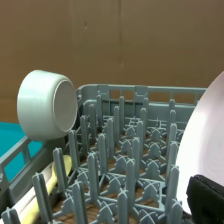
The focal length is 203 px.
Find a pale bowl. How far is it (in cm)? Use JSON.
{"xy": [45, 102], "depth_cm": 27.9}
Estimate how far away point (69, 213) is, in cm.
28.6
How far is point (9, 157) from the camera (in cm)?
27.0
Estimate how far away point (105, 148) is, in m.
0.32
